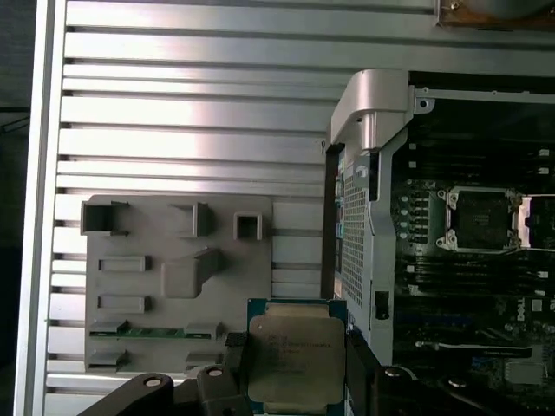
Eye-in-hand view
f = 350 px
the cpu at [294, 360]/pixel [316, 293] closer to camera = The cpu at [294, 360].
estimated 3D distance, pixel [362, 52] to pixel [285, 31] = 3.8 in.
pixel [154, 13] camera depth = 16.5 in.
